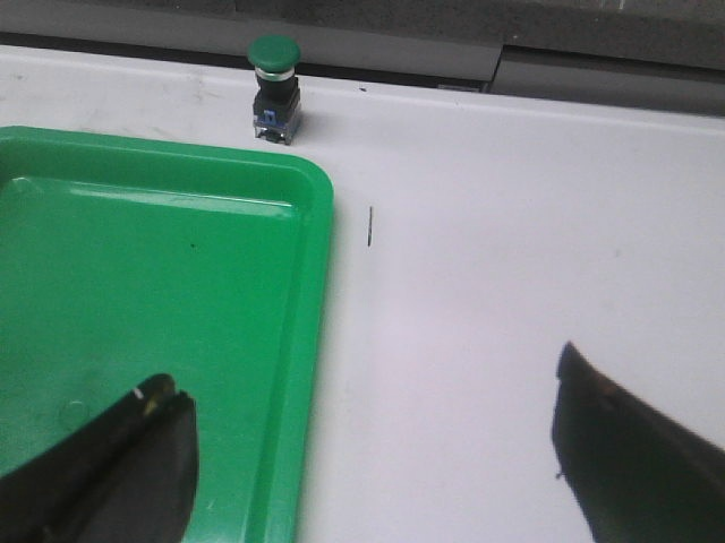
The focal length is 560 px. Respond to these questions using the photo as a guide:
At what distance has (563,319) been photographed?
38.3 cm

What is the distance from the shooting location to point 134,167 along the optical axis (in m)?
0.404

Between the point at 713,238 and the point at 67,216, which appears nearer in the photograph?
the point at 67,216

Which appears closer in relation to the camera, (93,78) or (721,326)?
(721,326)

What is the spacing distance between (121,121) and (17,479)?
43.2 cm

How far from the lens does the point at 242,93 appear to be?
0.491 meters

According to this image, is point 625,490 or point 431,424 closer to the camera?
point 625,490

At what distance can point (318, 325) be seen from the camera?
333 millimetres

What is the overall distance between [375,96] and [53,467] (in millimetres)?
464

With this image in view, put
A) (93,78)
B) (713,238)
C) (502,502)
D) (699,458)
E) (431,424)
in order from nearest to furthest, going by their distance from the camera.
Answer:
(699,458), (502,502), (431,424), (713,238), (93,78)

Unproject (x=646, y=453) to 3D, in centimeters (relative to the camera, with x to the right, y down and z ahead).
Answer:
(4.1, 2.8, 8.1)

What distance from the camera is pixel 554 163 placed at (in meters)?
0.474

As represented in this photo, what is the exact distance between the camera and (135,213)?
40.1cm

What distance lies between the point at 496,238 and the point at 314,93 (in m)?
0.211

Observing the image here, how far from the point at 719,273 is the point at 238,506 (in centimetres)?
37.4

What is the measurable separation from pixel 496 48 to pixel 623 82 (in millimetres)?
122

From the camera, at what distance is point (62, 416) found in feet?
1.032

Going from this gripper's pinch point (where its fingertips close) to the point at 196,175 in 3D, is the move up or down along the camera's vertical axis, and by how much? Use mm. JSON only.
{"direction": "up", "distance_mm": 92}

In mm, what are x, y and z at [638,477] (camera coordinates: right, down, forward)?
(41, 33, 83)

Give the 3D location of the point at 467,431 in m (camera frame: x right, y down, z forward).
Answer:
(0.064, 0.103, 0.332)

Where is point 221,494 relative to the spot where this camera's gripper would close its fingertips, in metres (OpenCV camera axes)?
(-0.076, 0.094, 0.181)

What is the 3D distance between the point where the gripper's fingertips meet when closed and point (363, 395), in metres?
0.227

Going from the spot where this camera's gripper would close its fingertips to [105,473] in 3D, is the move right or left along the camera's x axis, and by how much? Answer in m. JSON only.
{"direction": "left", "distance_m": 0.040}

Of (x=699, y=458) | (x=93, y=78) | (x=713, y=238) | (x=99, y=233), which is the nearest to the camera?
(x=699, y=458)

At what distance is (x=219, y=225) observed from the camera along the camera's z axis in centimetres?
40.1

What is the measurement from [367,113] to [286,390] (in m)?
0.276

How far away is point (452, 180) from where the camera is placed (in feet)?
1.484
